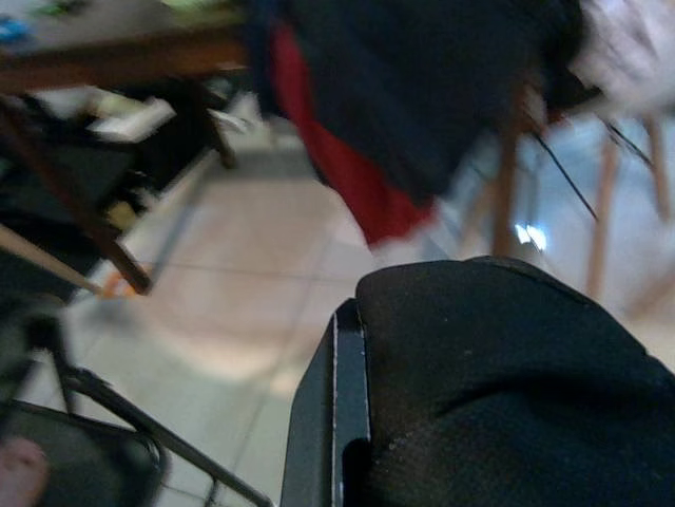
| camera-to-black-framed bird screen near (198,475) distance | Not in the image. |
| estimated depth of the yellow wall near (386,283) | Yellow wall not visible. |
| the black cloth near (496,392) depth from viewpoint | 6.3 centimetres. |
